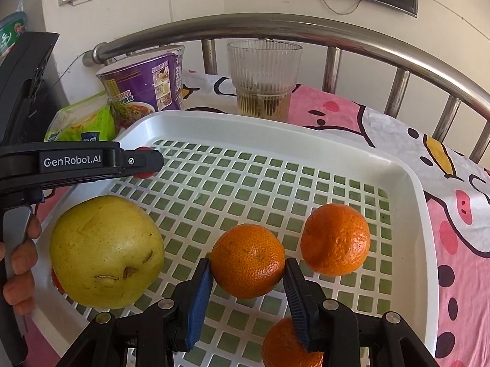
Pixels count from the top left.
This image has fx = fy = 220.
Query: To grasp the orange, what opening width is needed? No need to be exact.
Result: 40 mm
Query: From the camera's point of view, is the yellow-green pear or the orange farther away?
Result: The orange
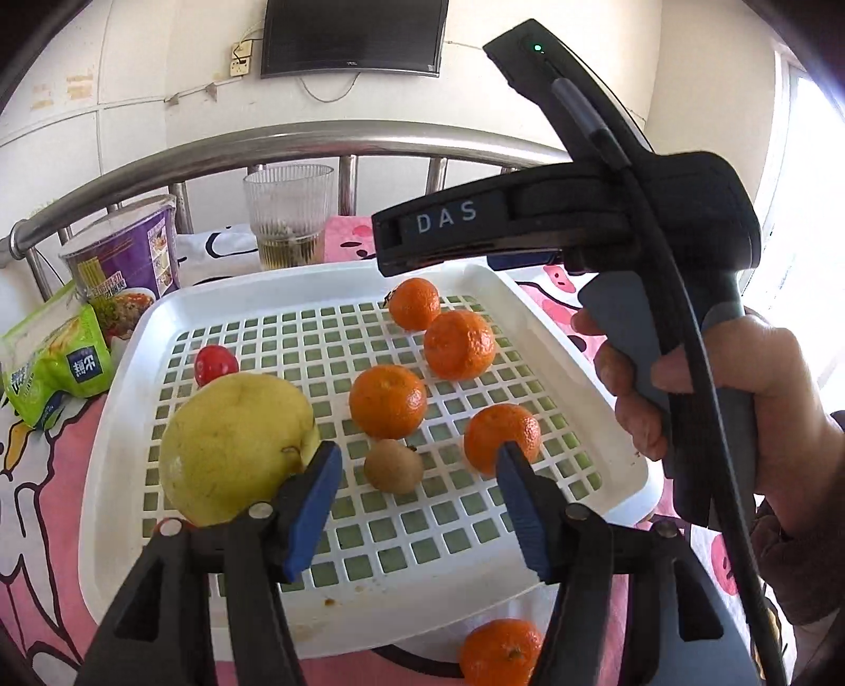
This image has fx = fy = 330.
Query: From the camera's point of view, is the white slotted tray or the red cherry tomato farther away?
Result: The white slotted tray
